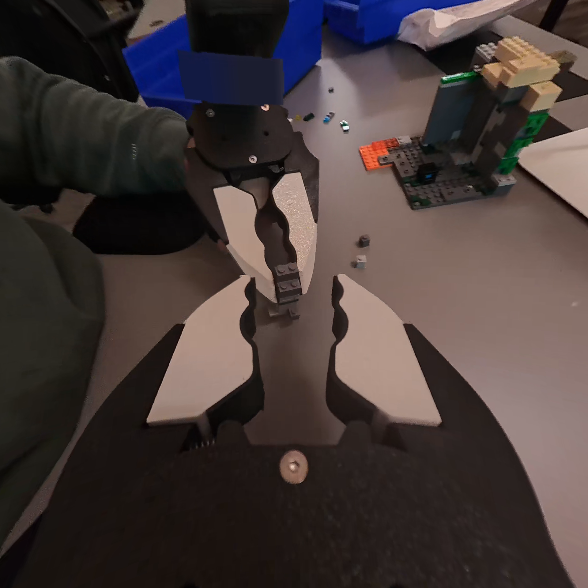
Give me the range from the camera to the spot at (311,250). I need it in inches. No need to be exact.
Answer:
7 inches.
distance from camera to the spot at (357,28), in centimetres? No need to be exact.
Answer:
45 centimetres.
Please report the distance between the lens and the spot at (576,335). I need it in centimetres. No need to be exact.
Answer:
19 centimetres.
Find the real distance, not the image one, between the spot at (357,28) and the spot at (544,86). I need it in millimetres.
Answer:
408 millimetres.
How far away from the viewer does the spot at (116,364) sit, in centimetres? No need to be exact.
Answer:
23 centimetres.
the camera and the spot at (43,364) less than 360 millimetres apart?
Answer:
Yes.
